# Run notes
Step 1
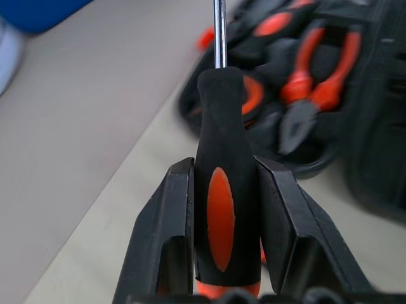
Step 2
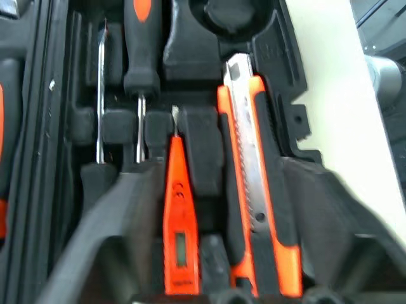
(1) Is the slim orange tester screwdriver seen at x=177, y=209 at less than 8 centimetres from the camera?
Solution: No.
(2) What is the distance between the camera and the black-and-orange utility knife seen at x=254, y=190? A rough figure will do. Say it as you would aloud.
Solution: Fourteen centimetres.
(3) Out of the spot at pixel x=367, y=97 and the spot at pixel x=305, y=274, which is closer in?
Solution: The spot at pixel x=305, y=274.
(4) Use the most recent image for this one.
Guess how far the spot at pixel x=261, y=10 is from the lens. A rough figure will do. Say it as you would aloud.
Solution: Seventeen centimetres.
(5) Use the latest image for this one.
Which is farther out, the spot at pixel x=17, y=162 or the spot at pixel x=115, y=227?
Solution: The spot at pixel x=17, y=162.
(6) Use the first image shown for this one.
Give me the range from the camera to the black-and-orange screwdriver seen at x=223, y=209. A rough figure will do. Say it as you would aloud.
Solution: Eight centimetres.
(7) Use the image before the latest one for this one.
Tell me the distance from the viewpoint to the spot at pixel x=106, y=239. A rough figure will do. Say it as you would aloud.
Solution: Twenty-one centimetres.
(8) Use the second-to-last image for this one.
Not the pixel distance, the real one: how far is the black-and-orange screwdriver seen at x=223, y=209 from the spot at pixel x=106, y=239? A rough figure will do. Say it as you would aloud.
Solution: Seventeen centimetres.
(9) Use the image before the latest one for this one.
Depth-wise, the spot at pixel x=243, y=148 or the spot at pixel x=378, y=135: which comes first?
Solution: The spot at pixel x=243, y=148.
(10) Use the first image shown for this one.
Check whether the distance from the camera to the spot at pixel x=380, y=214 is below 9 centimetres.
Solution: No.
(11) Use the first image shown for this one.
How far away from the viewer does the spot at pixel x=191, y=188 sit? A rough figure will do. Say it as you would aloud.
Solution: Seven centimetres.
